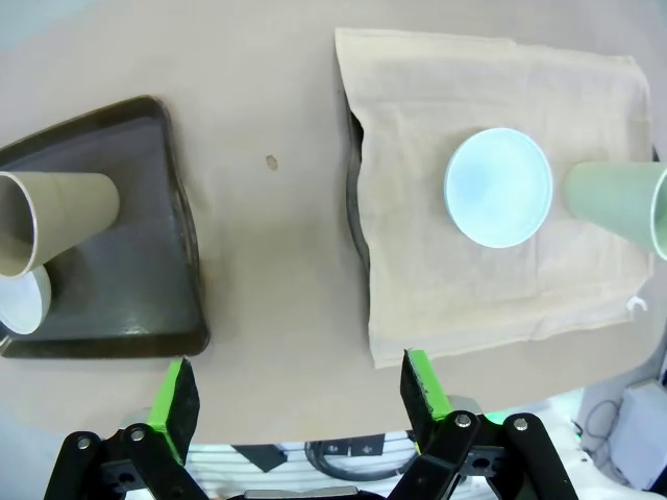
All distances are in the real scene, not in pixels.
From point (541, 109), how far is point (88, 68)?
51.7cm

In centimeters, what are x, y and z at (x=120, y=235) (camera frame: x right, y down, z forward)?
(-23.3, -2.5, 38.8)

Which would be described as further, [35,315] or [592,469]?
[592,469]

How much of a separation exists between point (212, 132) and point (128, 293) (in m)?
0.211

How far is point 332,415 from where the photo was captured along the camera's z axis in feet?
1.494

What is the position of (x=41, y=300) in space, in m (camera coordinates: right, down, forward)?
(-0.332, 0.050, 0.354)

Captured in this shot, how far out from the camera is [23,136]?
1.164 ft

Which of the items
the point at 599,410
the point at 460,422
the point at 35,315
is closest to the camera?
the point at 460,422

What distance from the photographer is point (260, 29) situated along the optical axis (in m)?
0.338

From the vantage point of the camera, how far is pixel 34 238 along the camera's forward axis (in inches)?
8.82

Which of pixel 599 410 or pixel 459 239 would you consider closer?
pixel 459 239

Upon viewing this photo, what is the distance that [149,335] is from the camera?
42.1cm

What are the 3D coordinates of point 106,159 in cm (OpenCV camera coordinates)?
(-24.4, -11.0, 36.5)

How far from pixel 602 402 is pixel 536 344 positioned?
1884mm

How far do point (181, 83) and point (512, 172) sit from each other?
344mm

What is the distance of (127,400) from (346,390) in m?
0.303

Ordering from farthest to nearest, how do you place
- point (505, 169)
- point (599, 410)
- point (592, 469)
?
1. point (599, 410)
2. point (592, 469)
3. point (505, 169)

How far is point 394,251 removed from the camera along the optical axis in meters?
0.381

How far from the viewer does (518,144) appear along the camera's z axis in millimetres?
313

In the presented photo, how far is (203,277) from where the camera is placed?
40.6 cm

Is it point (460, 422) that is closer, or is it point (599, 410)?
point (460, 422)

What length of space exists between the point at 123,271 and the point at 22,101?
0.890 feet

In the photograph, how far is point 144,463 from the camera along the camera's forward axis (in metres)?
0.081
